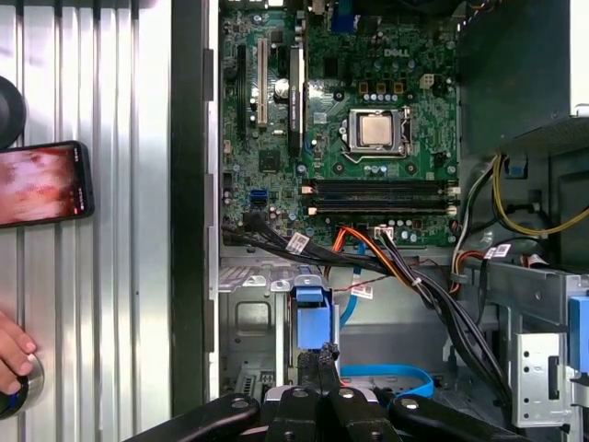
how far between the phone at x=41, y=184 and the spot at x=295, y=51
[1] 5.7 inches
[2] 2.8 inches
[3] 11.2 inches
[3]
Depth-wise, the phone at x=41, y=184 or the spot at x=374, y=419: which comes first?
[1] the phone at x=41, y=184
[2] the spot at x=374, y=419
[2]
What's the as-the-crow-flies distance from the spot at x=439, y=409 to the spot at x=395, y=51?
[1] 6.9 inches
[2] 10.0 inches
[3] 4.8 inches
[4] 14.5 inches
[4]
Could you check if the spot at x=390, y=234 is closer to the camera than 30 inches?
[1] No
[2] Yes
[2]
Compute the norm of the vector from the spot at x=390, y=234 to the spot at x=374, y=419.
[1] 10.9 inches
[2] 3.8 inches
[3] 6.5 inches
[1]
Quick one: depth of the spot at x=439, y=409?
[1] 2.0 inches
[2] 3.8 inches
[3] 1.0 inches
[2]
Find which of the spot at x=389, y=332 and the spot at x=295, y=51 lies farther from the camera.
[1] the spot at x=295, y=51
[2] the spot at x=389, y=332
[2]
